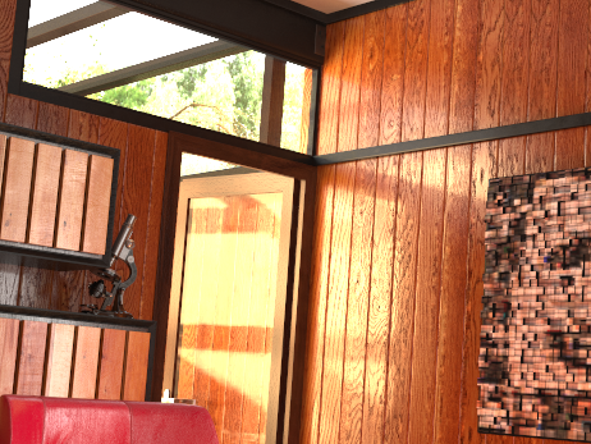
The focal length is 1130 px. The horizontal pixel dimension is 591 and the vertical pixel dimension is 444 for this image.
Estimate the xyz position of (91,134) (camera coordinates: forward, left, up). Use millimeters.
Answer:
(3976, 712, 304)

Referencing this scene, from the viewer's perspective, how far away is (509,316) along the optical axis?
3754 millimetres

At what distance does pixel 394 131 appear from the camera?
4.38 m

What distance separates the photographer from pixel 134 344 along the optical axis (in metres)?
3.66

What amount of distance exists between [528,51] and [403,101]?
23.4 inches

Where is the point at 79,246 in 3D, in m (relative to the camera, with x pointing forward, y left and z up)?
(3.58, 0.68, -0.08)

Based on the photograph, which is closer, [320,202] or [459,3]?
[459,3]

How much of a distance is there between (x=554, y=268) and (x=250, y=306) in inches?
59.1

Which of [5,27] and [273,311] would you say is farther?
[273,311]

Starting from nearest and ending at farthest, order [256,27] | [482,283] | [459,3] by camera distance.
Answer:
1. [482,283]
2. [459,3]
3. [256,27]

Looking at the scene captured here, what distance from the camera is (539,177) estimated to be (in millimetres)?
3751

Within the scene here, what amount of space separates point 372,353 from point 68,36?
63.3 inches

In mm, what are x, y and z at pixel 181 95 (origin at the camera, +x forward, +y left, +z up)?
(4276, 430, 476)

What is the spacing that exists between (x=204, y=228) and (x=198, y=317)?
15.5 inches

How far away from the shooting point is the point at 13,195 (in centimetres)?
341

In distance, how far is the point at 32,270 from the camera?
379 cm

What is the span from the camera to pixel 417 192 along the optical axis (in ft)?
13.9

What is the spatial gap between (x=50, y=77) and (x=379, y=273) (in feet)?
4.63

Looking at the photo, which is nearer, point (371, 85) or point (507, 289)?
point (507, 289)

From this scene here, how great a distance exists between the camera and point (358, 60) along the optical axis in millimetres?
4592

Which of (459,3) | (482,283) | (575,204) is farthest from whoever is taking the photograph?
(459,3)

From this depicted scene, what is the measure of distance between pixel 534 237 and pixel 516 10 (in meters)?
0.85

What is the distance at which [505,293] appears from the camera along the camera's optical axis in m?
3.78
